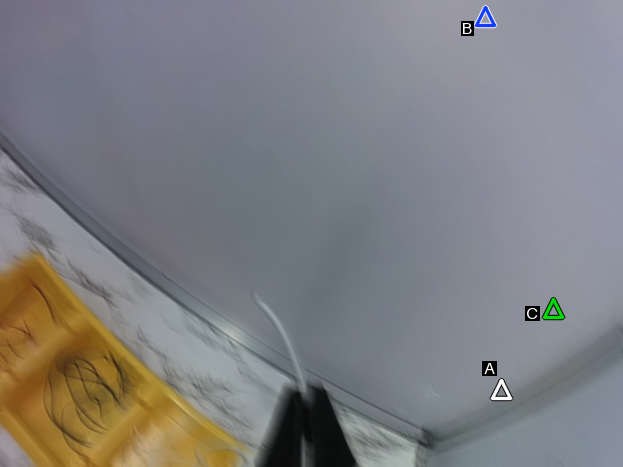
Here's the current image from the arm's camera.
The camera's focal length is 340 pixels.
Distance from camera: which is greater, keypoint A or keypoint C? keypoint A
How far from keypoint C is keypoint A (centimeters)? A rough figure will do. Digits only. 16
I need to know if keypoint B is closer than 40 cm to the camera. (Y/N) Y
